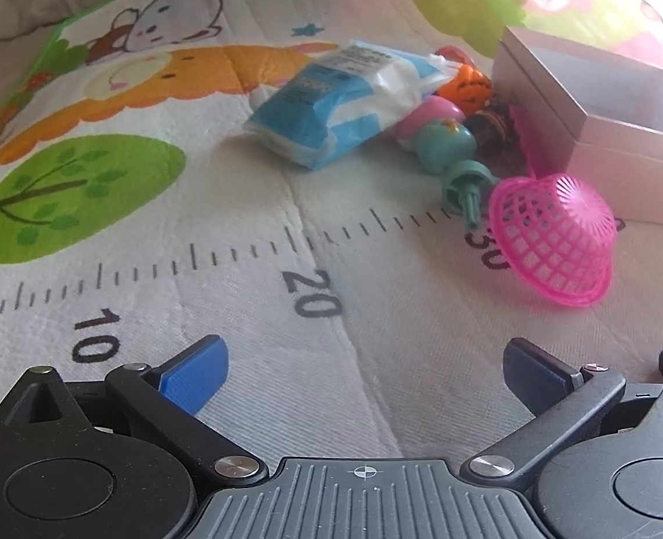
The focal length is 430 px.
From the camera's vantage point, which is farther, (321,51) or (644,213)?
(321,51)

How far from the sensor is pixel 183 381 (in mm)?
109

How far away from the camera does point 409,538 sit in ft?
0.16

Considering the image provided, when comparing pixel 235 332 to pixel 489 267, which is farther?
pixel 489 267

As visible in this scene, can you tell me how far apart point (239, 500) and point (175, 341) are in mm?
126

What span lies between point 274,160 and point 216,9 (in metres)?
0.47

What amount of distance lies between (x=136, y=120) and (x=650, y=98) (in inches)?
19.64

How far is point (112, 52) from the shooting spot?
22.28 inches

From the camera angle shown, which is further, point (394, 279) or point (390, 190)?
point (390, 190)

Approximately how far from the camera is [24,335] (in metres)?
0.17

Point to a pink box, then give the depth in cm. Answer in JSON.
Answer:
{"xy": [646, 149], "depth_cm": 20.5}

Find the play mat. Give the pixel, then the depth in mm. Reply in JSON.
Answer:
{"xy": [143, 224], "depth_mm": 226}

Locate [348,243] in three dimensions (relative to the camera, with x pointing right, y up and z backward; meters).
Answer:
(0.009, 0.013, -0.220)

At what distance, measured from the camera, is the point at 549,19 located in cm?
44.8

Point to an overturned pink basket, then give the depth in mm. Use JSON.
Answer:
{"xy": [556, 239], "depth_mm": 172}

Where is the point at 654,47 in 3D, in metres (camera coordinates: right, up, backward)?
(0.422, 0.285, -0.394)

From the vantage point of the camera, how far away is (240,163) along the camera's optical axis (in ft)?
0.89

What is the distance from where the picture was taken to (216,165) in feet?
0.88

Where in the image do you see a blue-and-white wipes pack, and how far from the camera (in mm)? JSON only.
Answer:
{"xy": [339, 106], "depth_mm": 243}

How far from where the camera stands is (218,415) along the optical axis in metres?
0.15

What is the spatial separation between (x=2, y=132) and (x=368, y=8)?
529 mm
